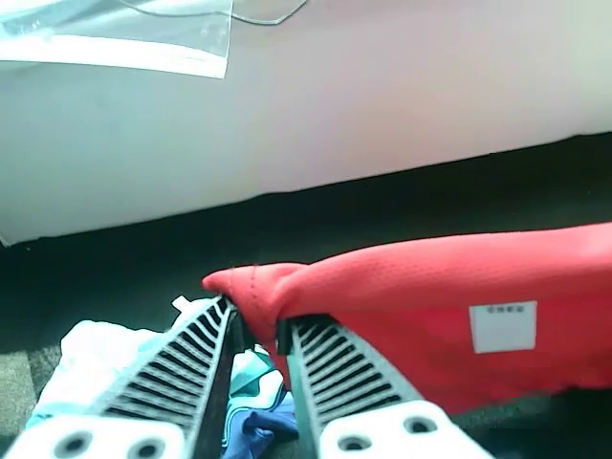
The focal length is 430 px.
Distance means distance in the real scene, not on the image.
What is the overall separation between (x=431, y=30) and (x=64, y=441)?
18.09 inches

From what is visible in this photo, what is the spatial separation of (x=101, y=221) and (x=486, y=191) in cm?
49.5

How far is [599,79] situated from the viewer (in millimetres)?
477

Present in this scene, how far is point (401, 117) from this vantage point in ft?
1.626

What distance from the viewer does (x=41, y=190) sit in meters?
0.546

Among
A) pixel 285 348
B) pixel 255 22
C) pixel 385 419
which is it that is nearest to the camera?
pixel 385 419

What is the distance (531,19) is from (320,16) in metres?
0.209

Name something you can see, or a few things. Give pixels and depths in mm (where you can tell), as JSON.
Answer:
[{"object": "pale wall", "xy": [382, 95], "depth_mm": 476}, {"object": "pale turquoise shirt", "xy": [96, 367]}, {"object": "small white tag", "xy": [505, 327]}, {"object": "dark blue shirt", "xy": [264, 429]}]

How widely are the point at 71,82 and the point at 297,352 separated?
46.9 centimetres

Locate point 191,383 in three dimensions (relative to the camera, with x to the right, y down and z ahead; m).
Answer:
(-0.024, 0.033, 0.091)

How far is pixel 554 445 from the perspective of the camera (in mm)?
319

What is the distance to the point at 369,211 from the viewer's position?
0.551 metres

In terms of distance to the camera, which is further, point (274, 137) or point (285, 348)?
point (274, 137)

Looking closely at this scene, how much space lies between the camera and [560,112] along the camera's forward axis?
502 mm

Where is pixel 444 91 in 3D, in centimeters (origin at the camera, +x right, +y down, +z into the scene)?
(15.4, -15.1, 47.7)

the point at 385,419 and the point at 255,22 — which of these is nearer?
the point at 385,419

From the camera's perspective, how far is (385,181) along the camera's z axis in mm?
581

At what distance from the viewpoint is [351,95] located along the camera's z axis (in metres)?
0.475
